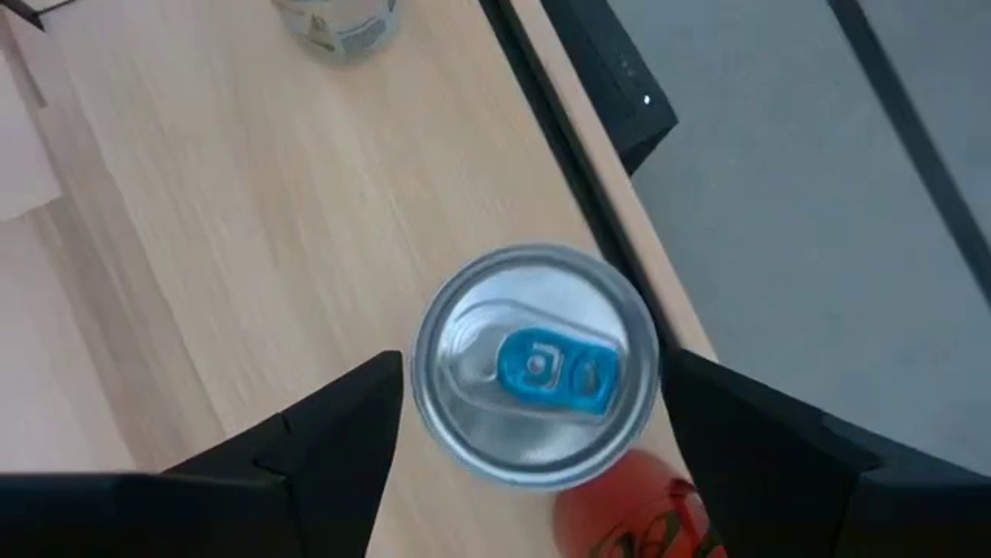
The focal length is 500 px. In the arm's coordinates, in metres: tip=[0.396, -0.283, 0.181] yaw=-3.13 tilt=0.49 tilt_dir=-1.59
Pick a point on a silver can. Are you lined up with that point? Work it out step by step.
Silver can: at (534, 369)
Spot straight below the gripper: (541, 368)
Offset right in the picture ≈ -0.002 m
Offset up in the picture ≈ -0.001 m
Picture right, in the arm's axes = (cos(yaw), sin(yaw)) = (cos(-3.13), sin(-3.13)) = (-1.000, -0.012)
Picture up, in the arm's axes = (-sin(yaw), cos(yaw)) = (0.012, -1.000)
Move = offset right × picture right + offset up × picture up = -0.002 × (-1.000, -0.012) + (-0.001) × (0.012, -1.000) = (0.002, 0.001) m
New position = tip + move = (0.396, -0.283) + (0.002, 0.001) = (0.398, -0.282) m
Distance to move = √(0.002² + 0.001²) = 0.002 m
Lined up (within 0.02 m)? 0.002 < 0.02, so yes
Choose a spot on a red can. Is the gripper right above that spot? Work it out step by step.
Red can: at (627, 516)
Spot straight below the gripper: (541, 368)
Offset right in the picture ≈ 0.035 m
Offset up in the picture ≈ -0.052 m
Picture right, in the arm's axes = (cos(yaw), sin(yaw)) = (cos(-3.13), sin(-3.13)) = (-1.000, -0.012)
Picture up, in the arm's axes = (-sin(yaw), cos(yaw)) = (0.012, -1.000)
Move = offset right × picture right + offset up × picture up = 0.035 × (-1.000, -0.012) + (-0.052) × (0.012, -1.000) = (-0.036, 0.052) m
New position = tip + move = (0.396, -0.283) + (-0.036, 0.052) = (0.360, -0.231) m
Distance to move = √((-0.036)² + 0.052²) = 0.063 m
Lined up (within 0.02 m)? 0.063 ≥ 0.02, so no
